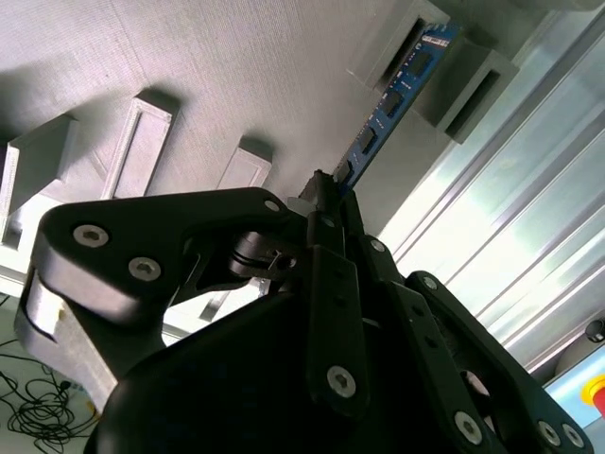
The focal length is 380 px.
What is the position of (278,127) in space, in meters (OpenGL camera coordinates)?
(-0.011, 0.045, -0.175)

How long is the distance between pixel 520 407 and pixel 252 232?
0.079 metres

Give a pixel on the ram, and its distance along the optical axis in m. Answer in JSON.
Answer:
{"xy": [391, 96], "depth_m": 0.143}

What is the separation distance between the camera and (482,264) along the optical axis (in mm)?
232

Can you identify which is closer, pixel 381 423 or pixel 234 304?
pixel 381 423

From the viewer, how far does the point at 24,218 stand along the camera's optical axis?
20.3 centimetres

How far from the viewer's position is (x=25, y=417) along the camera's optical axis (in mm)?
1462

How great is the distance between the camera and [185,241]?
3.46 inches

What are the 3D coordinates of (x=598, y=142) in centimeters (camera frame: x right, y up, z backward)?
(15.5, 4.2, -19.2)

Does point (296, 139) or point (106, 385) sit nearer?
point (106, 385)

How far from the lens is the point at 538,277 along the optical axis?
0.787 ft

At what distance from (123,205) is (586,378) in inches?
11.87

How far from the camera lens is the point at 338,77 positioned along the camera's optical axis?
164mm

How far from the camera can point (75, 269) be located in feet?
0.224

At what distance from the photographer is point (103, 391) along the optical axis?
6.5 centimetres

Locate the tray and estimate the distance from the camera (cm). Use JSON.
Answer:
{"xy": [144, 148], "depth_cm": 16.8}

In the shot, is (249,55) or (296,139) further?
(296,139)

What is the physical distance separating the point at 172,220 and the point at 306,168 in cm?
10.6

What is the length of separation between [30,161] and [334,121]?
0.129m
